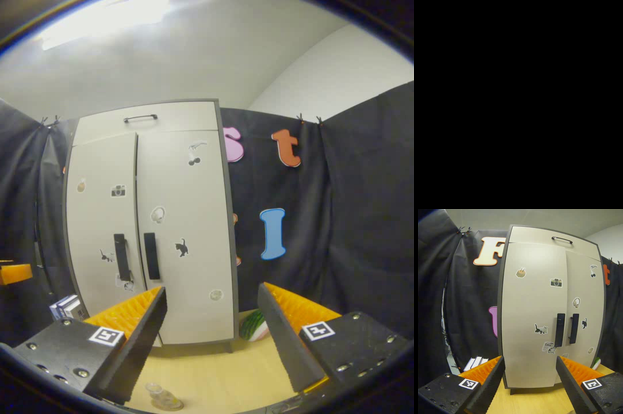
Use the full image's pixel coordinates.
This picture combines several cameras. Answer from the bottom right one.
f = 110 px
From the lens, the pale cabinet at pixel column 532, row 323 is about 0.414 m away.
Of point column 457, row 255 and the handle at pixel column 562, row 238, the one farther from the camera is point column 457, row 255.
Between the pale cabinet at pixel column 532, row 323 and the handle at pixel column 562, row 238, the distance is 0.494 m.
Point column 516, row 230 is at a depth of 0.374 m.
